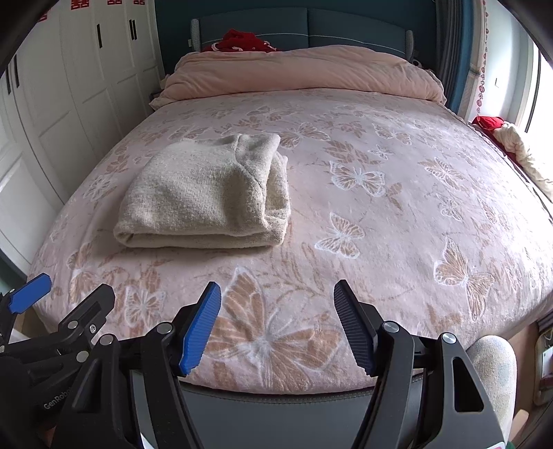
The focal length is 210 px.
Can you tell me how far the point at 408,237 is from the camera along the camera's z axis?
0.861 ft

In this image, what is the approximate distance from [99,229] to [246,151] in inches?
12.03

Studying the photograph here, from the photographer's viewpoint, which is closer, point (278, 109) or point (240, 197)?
point (240, 197)

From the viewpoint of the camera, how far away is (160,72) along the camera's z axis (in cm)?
122.6

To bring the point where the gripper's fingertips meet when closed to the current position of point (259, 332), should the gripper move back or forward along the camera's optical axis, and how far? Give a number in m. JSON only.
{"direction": "forward", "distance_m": 0.067}

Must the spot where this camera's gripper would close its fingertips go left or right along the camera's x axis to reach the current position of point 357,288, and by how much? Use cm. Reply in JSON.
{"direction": "right", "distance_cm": 8.6}

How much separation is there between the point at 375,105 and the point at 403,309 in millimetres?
834

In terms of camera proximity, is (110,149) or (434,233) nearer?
(434,233)

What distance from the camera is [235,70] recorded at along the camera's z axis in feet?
2.449

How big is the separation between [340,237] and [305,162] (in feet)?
0.634

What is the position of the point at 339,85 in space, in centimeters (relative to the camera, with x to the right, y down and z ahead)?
(30.5, -71.8, 83.8)

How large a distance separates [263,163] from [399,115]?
28.35 inches

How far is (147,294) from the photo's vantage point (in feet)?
0.725

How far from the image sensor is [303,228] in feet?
0.921

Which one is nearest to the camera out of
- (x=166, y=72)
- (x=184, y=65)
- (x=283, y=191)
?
(x=283, y=191)

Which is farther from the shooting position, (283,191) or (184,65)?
(184,65)

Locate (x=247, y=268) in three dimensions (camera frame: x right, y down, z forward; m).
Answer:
(-0.035, 0.043, 0.243)

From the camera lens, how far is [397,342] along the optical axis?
63 mm

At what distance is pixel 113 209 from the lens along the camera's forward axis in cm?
32.5

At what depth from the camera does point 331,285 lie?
0.224 meters

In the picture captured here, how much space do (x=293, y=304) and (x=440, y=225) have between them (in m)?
0.275

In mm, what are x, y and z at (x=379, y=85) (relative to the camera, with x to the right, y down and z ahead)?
(555, -798, 861)

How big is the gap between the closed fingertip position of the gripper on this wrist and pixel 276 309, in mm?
93

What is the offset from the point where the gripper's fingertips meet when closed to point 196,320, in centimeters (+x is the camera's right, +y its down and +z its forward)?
(-3.7, 0.2, -4.7)

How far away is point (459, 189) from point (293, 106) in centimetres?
57.2

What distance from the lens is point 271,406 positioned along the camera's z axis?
0.529 ft

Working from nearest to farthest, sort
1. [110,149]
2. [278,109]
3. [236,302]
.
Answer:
[236,302]
[278,109]
[110,149]
